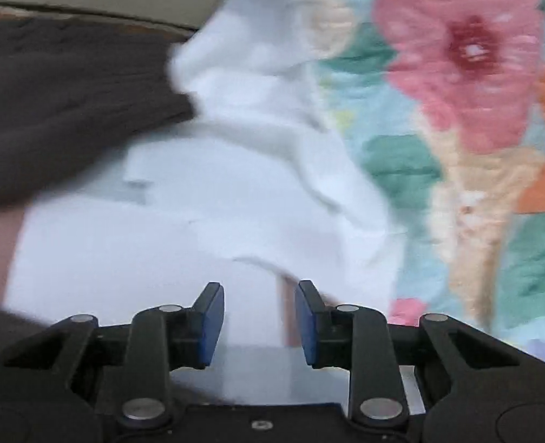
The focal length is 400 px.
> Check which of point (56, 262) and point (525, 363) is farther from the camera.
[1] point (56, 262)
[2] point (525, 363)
[1] point (56, 262)
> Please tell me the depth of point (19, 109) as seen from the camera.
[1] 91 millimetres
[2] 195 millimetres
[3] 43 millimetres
[2] 195 millimetres
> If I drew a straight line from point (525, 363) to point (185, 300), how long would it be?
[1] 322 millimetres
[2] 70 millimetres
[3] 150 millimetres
[3] 150 millimetres
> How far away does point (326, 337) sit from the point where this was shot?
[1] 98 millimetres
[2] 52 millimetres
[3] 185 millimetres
[1] 98 millimetres
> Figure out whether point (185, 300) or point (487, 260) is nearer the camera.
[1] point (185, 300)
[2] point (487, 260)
[1] point (185, 300)
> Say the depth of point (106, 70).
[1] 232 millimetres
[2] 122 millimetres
[1] 232 millimetres
